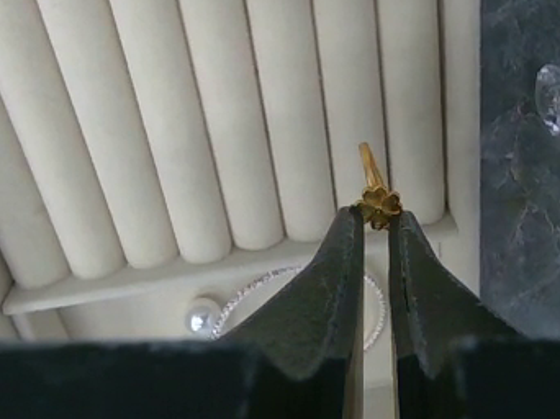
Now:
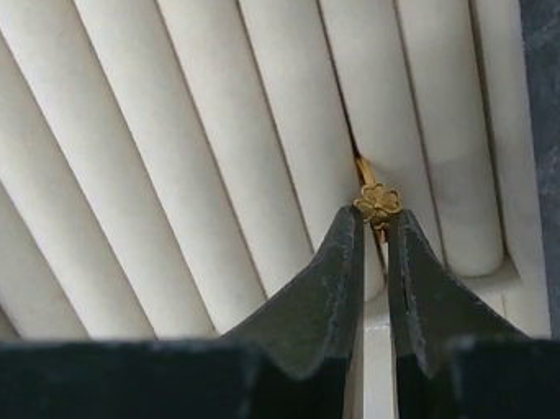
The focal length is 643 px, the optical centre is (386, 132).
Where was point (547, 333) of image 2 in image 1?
[477, 284]
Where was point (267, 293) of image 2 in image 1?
[232, 227]
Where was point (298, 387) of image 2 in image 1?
on the gripper
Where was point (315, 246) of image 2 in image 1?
[280, 186]
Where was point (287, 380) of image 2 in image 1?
on the gripper
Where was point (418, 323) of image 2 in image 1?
on the gripper
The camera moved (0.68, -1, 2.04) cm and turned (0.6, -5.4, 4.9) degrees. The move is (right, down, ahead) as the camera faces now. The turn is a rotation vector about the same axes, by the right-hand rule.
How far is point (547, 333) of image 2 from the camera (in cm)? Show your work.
In image 1: (477, 284)
Lens distortion: small
Corrected for the turn = (477, 284) rotated by (-0.6, 5.4, -4.9) degrees = (553, 283)
Parallax in y = 283 - 333 = -50 px
Pixels from centre = 283 - 132 = 151 px
Depth = (focal length · move down - pixels from centre · move ahead) / parallax = (643 · (-1) - 151 · 2.04) / (-50) = (-643 - 308.04) / (-50) = -951.04 / (-50) = 19.0 cm
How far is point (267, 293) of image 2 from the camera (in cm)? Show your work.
In image 1: (232, 227)
Lens distortion: small
Corrected for the turn = (232, 227) rotated by (-0.6, 5.4, -4.9) degrees = (303, 242)
Parallax in y = 242 - 293 = -51 px
Pixels from centre = 242 - 132 = 110 px
Depth = (focal length · move down - pixels from centre · move ahead) / parallax = (643 · (-1) - 110 · 2.04) / (-51) = (-643 - 224.4) / (-51) = -867.4 / (-51) = 17.0 cm
